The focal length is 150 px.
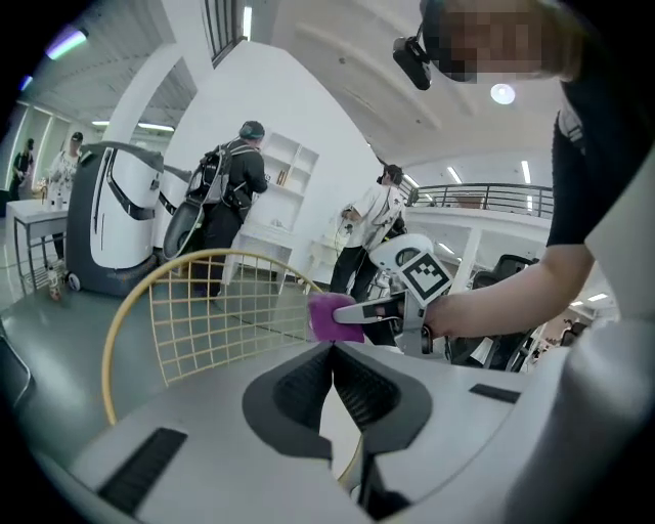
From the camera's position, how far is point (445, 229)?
153.53 inches

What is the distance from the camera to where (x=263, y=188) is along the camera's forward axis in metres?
1.16

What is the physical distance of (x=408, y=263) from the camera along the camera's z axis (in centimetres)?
21.1

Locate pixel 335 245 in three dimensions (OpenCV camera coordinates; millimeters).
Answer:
(81, -273, 2308)

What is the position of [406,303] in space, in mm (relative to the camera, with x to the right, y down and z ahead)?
(106, 55, 196)

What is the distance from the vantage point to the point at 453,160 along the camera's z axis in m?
3.71

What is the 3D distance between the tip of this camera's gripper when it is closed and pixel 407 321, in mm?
129

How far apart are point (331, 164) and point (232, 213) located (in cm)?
161.5

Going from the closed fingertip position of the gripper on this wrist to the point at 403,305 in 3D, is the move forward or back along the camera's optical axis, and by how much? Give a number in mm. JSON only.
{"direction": "forward", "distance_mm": 98}

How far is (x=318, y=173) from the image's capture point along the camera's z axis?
199.2 centimetres

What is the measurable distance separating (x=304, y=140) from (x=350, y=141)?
75.9 centimetres

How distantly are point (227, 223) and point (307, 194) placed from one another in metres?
1.24

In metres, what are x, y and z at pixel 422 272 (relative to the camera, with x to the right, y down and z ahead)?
(0.131, 0.014, 0.201)

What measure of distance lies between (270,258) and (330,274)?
2.24m

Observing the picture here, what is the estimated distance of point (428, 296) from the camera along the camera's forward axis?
188mm

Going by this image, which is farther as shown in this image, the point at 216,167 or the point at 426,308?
the point at 216,167

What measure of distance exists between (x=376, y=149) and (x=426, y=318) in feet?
24.69

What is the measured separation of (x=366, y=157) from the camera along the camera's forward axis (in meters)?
2.23

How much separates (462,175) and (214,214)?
7.43m

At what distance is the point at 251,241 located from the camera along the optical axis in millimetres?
1990

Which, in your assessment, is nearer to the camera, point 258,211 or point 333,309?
point 333,309

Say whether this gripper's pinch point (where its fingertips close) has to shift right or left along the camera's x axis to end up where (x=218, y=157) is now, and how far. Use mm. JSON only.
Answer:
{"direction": "left", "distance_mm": 801}

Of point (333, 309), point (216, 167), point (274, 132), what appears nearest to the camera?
point (333, 309)

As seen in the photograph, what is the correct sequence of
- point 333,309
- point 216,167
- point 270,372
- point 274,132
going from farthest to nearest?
point 274,132, point 216,167, point 333,309, point 270,372

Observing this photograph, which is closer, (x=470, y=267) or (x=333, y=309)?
(x=333, y=309)

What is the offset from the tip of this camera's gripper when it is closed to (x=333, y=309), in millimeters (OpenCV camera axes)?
(-2, 28, 153)

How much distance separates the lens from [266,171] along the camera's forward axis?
1.75 meters
